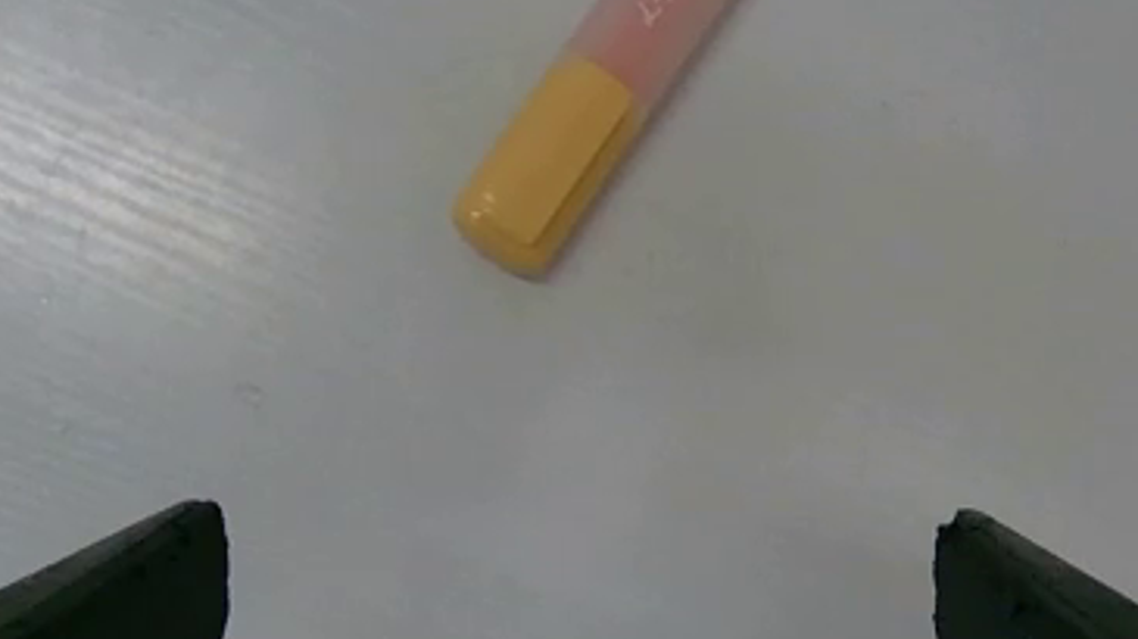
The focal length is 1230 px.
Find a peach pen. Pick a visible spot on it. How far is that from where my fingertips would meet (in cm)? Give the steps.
Where the fingertips would meet: pixel (574, 535), depth ~ 14.9 cm
Peach pen: pixel (637, 35), depth ~ 26.5 cm
Forward = object depth - fingertip depth = 26.5 - 14.9 = 11.6 cm
Right of the fingertips ~ 0.9 cm
Down from the fingertips ~ -9.3 cm
Distance = sqrt(forward**2 + right**2 + down**2) = sqrt(11.6**2 + 0.9**2 + (-9.3)**2) = 14.9 cm
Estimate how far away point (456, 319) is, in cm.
26.9
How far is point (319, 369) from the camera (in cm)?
26.5
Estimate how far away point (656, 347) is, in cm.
27.5
